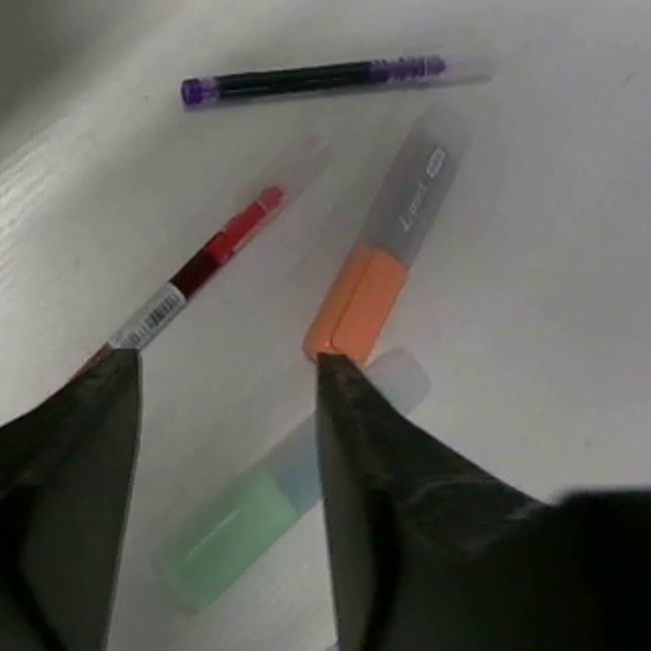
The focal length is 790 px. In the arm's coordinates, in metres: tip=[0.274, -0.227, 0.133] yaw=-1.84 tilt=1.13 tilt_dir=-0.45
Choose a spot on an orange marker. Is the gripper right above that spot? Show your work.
Orange marker: pixel (363, 293)
Where the gripper would land: (107, 405)
Error right in the image: about 0.088 m
Error up in the image: about 0.043 m
Image right, in the arm's axes = (cos(yaw), sin(yaw)) = (cos(-1.84), sin(-1.84)) = (-0.266, -0.964)
Image up, in the arm's axes = (-sin(yaw), cos(yaw)) = (0.964, -0.266)
Move = error right * image right + error up * image up = 0.088 * (-0.266, -0.964) + 0.043 * (0.964, -0.266) = (0.018, -0.096) m
New position = tip + move = (0.274, -0.227) + (0.018, -0.096) = (0.292, -0.323) m
Length of the move = sqrt(0.018^2 + (-0.096)^2) = 0.098 m
Lined up (within 0.02 m)? 0.098 >= 0.02, so no
